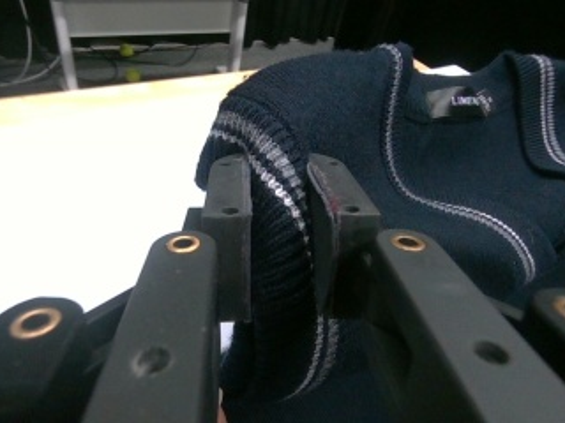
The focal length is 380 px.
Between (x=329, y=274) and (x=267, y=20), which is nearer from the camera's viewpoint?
(x=329, y=274)

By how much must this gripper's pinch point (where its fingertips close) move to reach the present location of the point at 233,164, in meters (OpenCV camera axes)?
(-0.012, -0.010, 0.009)

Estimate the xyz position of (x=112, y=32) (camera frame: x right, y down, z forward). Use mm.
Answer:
(-674, -709, 1461)

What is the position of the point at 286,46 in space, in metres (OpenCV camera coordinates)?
(0.023, -1.042, 2.423)

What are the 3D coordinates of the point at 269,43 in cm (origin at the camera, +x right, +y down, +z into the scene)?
(-8.4, -101.3, 229.8)

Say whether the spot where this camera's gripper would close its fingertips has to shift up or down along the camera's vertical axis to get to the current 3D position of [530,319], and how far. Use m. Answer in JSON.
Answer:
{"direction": "down", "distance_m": 0.023}

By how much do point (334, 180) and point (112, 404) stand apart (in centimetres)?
7.4

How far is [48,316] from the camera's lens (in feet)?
0.20

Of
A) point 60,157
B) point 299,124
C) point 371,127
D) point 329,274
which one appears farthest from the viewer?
point 60,157

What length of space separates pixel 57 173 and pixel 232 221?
0.26m

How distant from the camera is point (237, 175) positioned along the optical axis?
106 mm

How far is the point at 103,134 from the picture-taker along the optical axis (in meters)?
0.33

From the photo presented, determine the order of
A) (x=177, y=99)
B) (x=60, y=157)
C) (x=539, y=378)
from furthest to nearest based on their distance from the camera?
(x=177, y=99) > (x=60, y=157) > (x=539, y=378)

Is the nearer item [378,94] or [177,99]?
[378,94]

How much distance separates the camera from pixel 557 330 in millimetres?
64

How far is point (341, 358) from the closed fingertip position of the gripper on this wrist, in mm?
53

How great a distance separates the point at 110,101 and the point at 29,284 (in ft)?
0.83

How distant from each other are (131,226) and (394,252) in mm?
224

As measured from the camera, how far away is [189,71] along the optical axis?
6.175 ft

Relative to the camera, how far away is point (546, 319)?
66 mm

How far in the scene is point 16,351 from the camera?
54 mm

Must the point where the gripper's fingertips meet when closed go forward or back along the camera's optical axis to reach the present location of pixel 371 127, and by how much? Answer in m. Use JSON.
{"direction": "forward", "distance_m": 0.069}

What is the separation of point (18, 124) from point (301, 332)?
0.36 m

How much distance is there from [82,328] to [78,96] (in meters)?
0.41

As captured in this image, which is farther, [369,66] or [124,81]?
[124,81]

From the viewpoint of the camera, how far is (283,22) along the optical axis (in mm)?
2262

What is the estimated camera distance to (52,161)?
29.2cm
